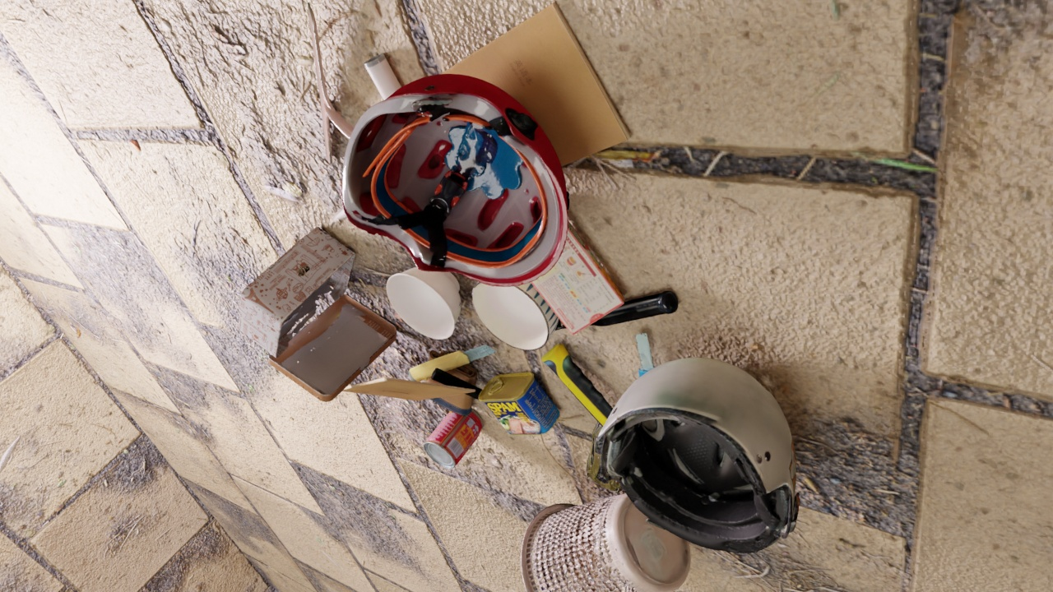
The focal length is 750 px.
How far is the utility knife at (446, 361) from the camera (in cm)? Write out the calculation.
Edges: (410, 376), (490, 346)
Real span across the line of sight ≈ 13.4 cm
Span in pixels = √((490 − 410)² + (376 − 346)²) = 85 px
Distance from the camera = focal length × real span ÷ span in pixels = 750 × 13.4 ÷ 85 = 118.2 cm
